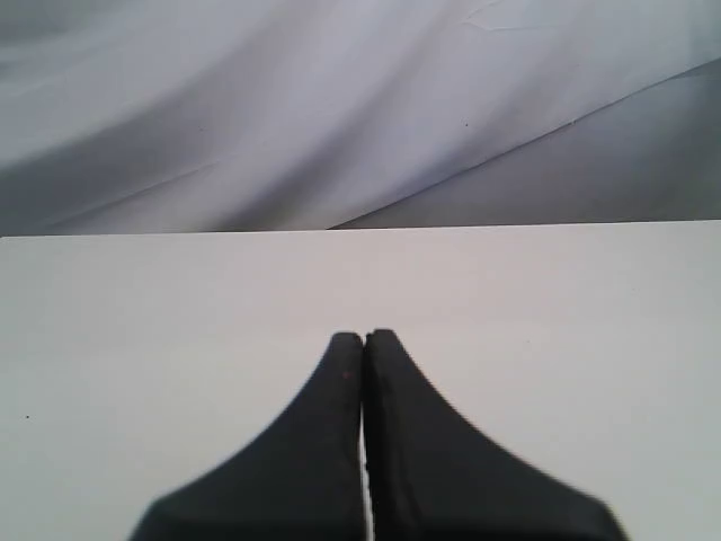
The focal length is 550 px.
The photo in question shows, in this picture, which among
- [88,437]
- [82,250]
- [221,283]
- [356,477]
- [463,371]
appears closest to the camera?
[356,477]

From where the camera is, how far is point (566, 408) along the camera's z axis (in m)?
0.406

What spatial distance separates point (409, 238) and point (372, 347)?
57.5 centimetres

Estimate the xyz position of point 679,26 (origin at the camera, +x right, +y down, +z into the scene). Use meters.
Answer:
(0.480, -0.327, 0.838)

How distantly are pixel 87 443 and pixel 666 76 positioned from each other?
90.8cm

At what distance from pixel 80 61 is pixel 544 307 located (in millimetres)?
750

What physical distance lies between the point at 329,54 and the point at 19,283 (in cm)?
51.6

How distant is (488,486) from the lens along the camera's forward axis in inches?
2.39

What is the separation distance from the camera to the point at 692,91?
874mm

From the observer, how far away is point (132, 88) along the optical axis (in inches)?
33.53

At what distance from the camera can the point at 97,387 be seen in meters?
0.443

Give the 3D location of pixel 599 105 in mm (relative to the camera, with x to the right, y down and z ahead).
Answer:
(380, -221, 881)

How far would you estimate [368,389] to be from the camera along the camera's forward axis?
97 millimetres

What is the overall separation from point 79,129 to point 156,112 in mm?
124

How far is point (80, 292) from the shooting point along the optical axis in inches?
22.90

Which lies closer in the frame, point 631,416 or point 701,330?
point 631,416

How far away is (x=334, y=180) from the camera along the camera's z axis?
918 millimetres

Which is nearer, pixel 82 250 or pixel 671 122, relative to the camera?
pixel 82 250

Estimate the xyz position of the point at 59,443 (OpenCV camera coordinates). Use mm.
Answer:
(-208, 137, 389)

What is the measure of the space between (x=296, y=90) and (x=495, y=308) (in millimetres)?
498

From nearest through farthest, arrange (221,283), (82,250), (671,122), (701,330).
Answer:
(701,330), (221,283), (82,250), (671,122)

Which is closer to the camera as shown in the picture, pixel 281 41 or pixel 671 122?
pixel 281 41

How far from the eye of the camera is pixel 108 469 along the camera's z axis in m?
0.367
